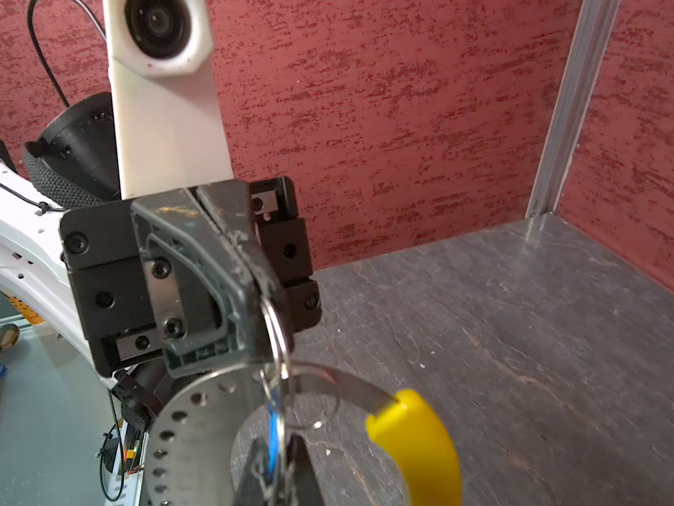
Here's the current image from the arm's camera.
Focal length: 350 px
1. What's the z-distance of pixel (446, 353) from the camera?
The depth is 0.56 meters.
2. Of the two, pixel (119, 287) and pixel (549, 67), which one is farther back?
My answer is pixel (549, 67).
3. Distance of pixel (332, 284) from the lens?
Pixel (332, 284) sits about 0.69 meters away.
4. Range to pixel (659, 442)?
Roughly 0.47 meters from the viewpoint.
